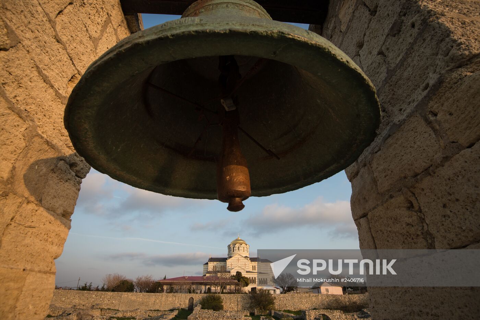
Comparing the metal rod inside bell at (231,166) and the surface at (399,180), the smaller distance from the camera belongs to the metal rod inside bell at (231,166).
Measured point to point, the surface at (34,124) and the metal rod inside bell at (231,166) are 150 centimeters apart.
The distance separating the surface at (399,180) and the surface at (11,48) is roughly 285 centimeters.
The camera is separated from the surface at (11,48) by 218 centimeters.
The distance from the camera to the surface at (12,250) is 214 centimeters.
